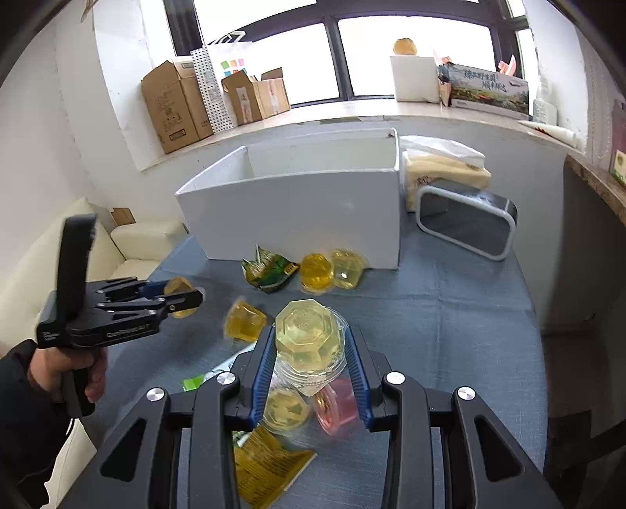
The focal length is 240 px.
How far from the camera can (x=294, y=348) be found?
0.106m

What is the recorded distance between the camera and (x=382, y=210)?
0.711 ft

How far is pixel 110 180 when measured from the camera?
807mm

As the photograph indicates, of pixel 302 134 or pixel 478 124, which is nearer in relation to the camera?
pixel 478 124

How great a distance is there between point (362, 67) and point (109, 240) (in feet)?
4.876

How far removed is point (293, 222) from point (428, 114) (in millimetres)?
403

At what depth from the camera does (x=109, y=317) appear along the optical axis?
139 mm

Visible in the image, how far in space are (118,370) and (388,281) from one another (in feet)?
1.177

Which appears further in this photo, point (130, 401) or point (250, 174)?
point (250, 174)

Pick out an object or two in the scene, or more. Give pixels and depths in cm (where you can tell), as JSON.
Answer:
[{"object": "tissue pack", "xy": [442, 172], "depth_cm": 27.8}, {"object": "pale yellow jelly cup", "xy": [307, 336], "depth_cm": 10.7}, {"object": "cream sofa", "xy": [47, 266]}, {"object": "blue cloth", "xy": [450, 313], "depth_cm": 20.4}]

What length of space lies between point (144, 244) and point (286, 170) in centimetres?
82.3

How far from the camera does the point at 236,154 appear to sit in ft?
1.299

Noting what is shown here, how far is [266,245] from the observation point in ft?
0.977

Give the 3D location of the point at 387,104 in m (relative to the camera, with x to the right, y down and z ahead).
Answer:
(0.237, -0.497, 0.569)

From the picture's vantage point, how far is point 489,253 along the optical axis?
0.773ft

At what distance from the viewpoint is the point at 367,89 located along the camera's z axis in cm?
77.9

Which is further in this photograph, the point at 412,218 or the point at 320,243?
the point at 412,218

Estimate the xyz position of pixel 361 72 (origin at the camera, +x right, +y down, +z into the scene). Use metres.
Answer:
(0.219, -0.820, 0.729)
